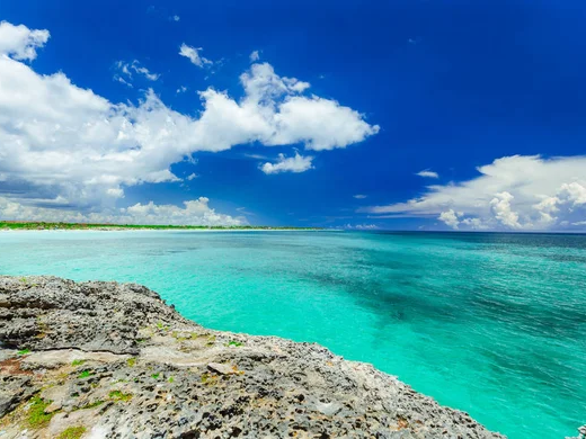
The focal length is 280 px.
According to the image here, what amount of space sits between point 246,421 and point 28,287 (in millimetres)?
15454

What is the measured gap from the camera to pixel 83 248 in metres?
60.4

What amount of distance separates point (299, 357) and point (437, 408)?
4.57 m

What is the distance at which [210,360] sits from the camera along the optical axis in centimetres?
907

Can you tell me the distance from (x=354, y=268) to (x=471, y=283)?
589 inches

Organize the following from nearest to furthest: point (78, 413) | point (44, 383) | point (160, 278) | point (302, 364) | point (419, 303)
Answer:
point (78, 413) < point (44, 383) < point (302, 364) < point (419, 303) < point (160, 278)

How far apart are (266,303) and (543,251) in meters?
89.1

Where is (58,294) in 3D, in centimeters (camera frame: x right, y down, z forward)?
(-1180, 381, 1370)

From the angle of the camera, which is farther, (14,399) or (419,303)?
(419,303)

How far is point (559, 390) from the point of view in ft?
38.7

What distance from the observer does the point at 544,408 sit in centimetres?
1073

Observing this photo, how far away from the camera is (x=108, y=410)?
19.5 ft

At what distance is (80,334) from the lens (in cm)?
987

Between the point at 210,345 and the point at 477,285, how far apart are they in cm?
3171

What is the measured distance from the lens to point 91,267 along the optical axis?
3631 cm

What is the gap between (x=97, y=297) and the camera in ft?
49.4

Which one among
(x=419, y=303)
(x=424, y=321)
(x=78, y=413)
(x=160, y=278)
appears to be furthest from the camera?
(x=160, y=278)

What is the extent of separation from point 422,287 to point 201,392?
2862 cm

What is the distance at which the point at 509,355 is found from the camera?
1469 centimetres

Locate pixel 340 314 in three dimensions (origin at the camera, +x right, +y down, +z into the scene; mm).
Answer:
(3483, 7105, 20773)

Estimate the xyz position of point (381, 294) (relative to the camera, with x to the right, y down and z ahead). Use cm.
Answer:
(842, 730, 2714)

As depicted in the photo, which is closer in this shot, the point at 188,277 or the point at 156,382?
the point at 156,382

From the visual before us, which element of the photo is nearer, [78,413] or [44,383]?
[78,413]
